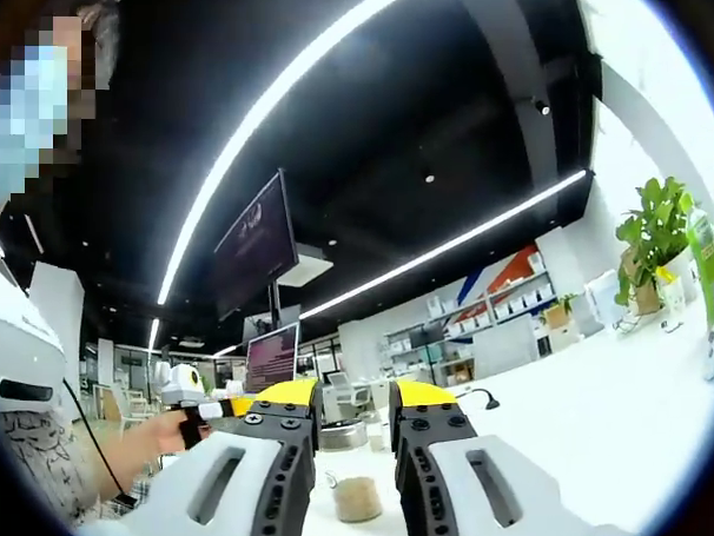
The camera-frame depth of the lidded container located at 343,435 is 0.2 meters.
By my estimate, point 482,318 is 4.6 meters from the camera.
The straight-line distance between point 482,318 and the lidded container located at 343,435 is 5.2 meters.
